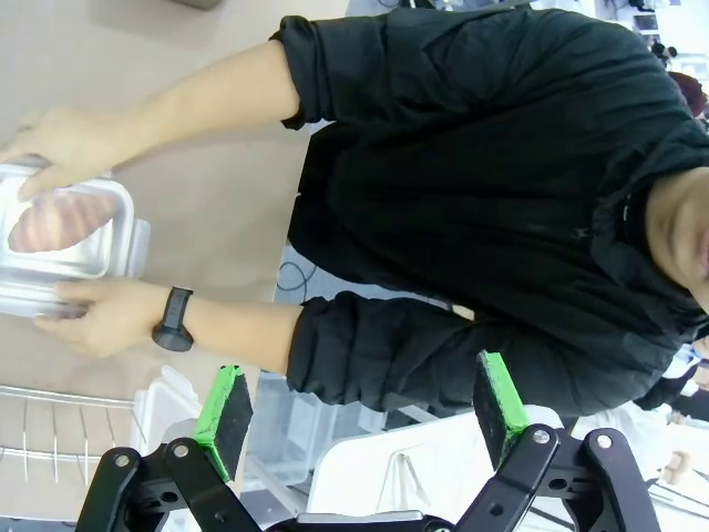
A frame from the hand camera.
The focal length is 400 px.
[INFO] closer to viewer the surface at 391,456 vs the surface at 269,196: The surface at 269,196
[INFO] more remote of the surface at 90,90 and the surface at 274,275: The surface at 274,275
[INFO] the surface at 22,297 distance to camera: 35 cm
